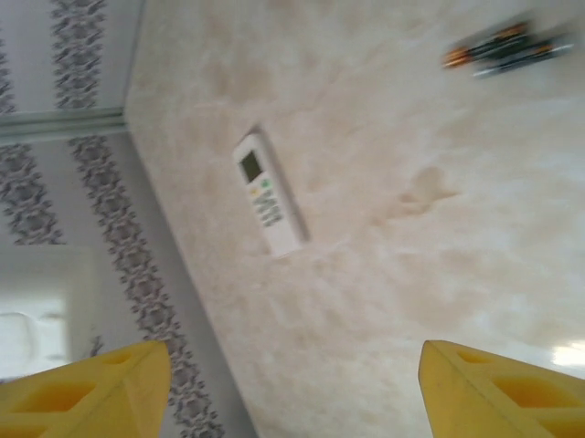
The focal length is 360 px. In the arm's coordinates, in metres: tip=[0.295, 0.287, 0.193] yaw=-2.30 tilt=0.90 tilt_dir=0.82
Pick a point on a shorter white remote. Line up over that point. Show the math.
Shorter white remote: at (277, 216)
Where the gripper would land: (548, 201)
Gap right in the image ≈ -0.223 m
Gap up in the image ≈ -0.080 m
Image right, in the arm's axes = (cos(yaw), sin(yaw)) = (cos(-2.30), sin(-2.30)) = (-0.666, -0.746)
Image up, in the arm's axes = (-sin(yaw), cos(yaw)) = (0.746, -0.666)
Move = gap right × image right + gap up × image up = -0.223 × (-0.666, -0.746) + (-0.080) × (0.746, -0.666) = (0.089, 0.220) m
New position = tip + move = (0.295, 0.287) + (0.089, 0.220) = (0.384, 0.507) m
Distance to move = √(0.089² + 0.220²) = 0.237 m
Lined up before moving (within 0.02 m)? 0.237 ≥ 0.02, so no
